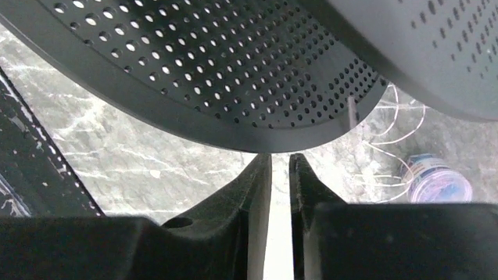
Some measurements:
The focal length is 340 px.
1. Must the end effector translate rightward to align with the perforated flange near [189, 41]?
No
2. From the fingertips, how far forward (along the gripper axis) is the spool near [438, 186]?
8.8 centimeters
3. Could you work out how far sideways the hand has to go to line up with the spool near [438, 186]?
Right by 15.2 centimeters
